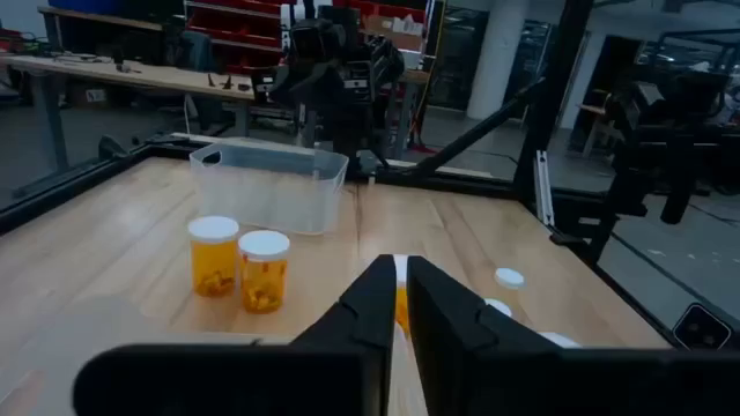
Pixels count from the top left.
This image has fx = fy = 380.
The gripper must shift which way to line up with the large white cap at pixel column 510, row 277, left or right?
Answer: Right.
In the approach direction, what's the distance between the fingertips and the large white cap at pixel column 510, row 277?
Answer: Roughly 11.9in.
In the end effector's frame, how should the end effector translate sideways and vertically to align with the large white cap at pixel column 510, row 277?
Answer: Right by 6.1in, down by 6.9in.
